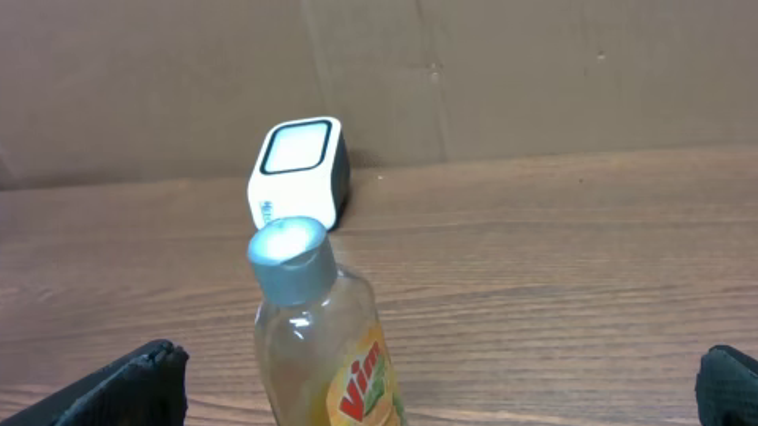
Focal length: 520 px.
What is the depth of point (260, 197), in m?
0.522
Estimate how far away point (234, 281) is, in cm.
48.2
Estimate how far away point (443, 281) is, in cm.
43.3
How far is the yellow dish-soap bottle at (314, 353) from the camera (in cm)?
21.9
